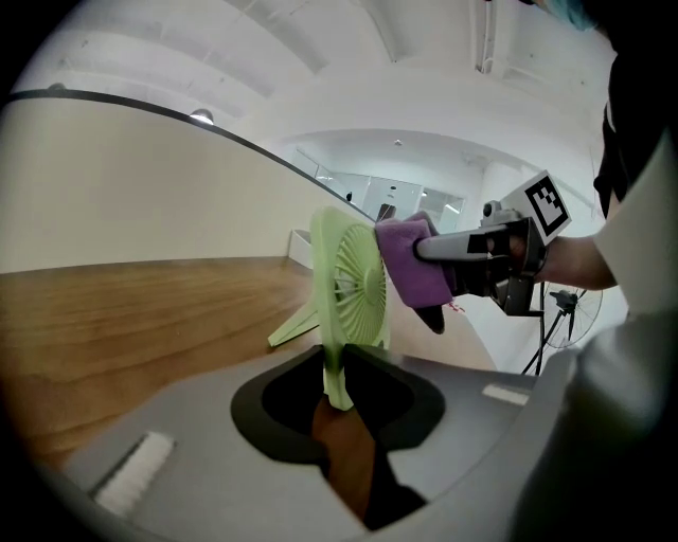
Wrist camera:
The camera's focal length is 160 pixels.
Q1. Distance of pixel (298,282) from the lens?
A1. Depth: 34 centimetres.

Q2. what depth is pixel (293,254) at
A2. Maybe 48 centimetres.

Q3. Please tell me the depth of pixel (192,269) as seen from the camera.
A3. About 23 centimetres.

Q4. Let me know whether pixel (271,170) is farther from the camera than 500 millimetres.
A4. no

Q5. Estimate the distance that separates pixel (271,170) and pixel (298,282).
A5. 29 centimetres or so.

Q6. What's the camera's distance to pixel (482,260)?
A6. Somewhere near 13 centimetres.

